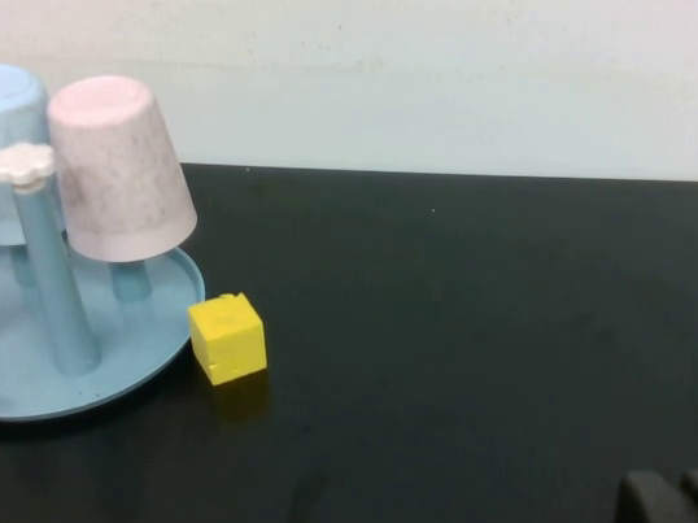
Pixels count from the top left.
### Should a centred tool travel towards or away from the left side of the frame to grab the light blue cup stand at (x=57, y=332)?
towards

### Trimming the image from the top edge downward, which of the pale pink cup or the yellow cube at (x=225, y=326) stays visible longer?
the yellow cube

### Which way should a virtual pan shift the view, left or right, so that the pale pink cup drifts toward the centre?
left

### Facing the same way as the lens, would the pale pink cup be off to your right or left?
left

